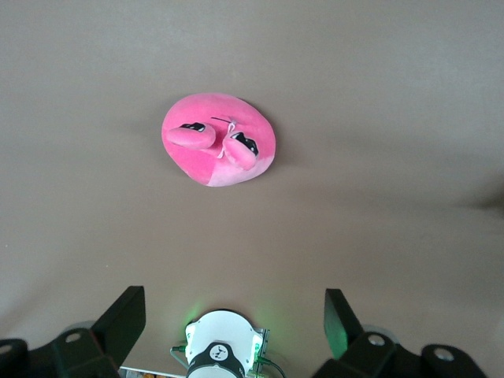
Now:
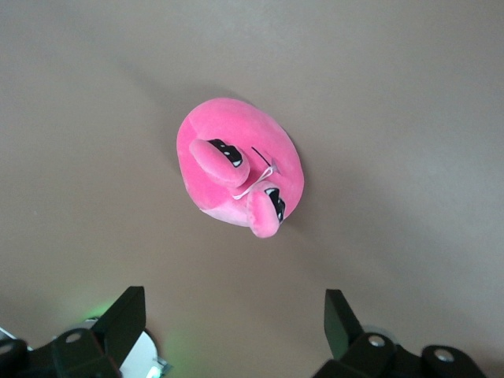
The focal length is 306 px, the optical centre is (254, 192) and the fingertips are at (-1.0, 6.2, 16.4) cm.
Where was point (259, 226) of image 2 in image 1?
[239, 161]
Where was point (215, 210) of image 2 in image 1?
[214, 176]
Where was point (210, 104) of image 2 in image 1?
[172, 108]
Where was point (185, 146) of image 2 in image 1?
[170, 145]
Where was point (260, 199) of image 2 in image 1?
[230, 144]
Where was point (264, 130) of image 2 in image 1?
[215, 102]
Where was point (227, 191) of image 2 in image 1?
[210, 155]
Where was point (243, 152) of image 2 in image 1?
[206, 123]
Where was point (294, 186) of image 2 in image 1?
[261, 128]
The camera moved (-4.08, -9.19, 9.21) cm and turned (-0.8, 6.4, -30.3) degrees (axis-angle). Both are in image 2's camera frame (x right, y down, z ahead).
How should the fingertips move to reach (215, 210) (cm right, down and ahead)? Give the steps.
In image 1: (214, 176)
Lens distortion: small
With the camera's turn undone = (214, 176) rotated by (0.8, -6.4, 30.3) degrees = (195, 144)
Parallax in y = 144 - 210 = -66 px
Pixels from centre = 144 - 192 = -48 px
Depth = (focal length * move down - pixels from centre * move ahead) / parallax = (306 * (-9.19) - (-48) * 9.21) / (-66) = (-2812.14 - (-442.08)) / (-66) = -2370.06 / (-66) = 35.9 cm
Right of the camera = (x - centre x) * depth / focal length = (215 - 254) * 35.9 / 306 = -4.6 cm
Down from the camera = (y - centre y) * depth / focal length = (210 - 192) * 35.9 / 306 = 2.1 cm
Offset = (right, down, depth) - fingertips = (-4.6, 2.1, 35.9) - (-1.0, 6.2, 16.4) = (-3.6, -4.1, 19.5) cm
Is that point where the fingertips would close? no
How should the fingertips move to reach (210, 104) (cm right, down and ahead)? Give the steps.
In image 1: (172, 108)
Lens distortion: small
With the camera's turn undone = (172, 108) rotated by (0.8, -6.4, 30.3) degrees = (193, 61)
Parallax in y = 61 - 104 = -43 px
Pixels from centre = 61 - 192 = -131 px
Depth = (focal length * move down - pixels from centre * move ahead) / parallax = (306 * (-9.19) - (-131) * 9.21) / (-43) = (-2812.14 - (-1206.51)) / (-43) = -1605.63 / (-43) = 37.3 cm
Right of the camera = (x - centre x) * depth / focal length = (210 - 254) * 37.3 / 306 = -5.4 cm
Down from the camera = (y - centre y) * depth / focal length = (104 - 192) * 37.3 / 306 = -10.7 cm
Offset = (right, down, depth) - fingertips = (-5.4, -10.7, 37.3) - (-1.0, 6.2, 16.4) = (-4.4, -16.9, 20.9) cm
Is that point where the fingertips would close? no
